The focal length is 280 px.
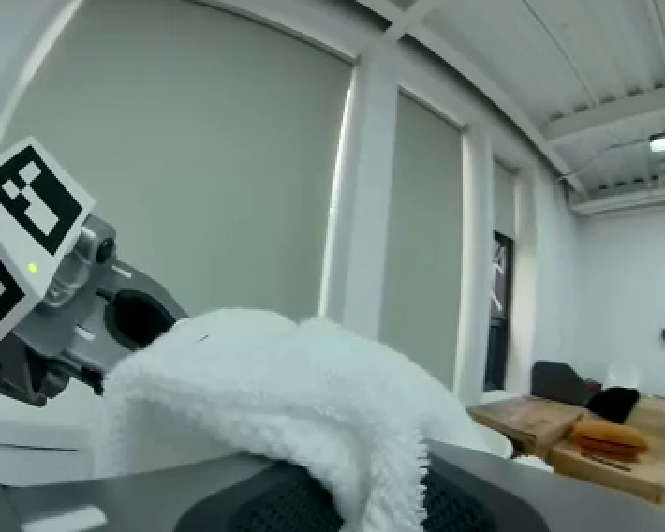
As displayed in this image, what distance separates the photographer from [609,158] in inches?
78.90

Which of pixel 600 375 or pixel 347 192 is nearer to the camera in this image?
pixel 347 192

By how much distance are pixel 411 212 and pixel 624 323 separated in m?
2.843

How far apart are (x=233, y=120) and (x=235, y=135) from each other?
74 mm

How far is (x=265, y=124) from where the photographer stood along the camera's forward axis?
1.236 m

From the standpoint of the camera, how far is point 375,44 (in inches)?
55.00

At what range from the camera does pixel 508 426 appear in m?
1.032

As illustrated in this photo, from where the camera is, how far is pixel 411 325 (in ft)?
4.970

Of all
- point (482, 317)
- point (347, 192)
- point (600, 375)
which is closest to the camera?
point (347, 192)

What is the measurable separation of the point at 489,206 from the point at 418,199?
0.555m

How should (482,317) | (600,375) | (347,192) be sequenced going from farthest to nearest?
1. (600,375)
2. (482,317)
3. (347,192)

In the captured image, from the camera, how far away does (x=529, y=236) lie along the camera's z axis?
211.3 centimetres

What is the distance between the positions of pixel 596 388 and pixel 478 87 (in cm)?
301.7

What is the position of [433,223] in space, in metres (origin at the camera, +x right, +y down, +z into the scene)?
(0.618, -0.269, 1.671)

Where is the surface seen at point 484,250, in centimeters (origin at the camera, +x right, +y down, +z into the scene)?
(97.6, -11.9, 167.3)

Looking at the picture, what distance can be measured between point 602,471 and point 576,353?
2.511m

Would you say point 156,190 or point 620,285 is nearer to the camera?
point 156,190

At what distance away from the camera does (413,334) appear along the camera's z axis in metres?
1.518

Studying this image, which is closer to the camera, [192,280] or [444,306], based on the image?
[192,280]

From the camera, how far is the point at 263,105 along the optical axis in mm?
1239

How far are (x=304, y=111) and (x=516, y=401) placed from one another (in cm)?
203.6

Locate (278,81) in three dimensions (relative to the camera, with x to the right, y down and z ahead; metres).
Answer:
(-0.282, -0.901, 1.281)

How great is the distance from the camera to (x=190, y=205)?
106.6 centimetres
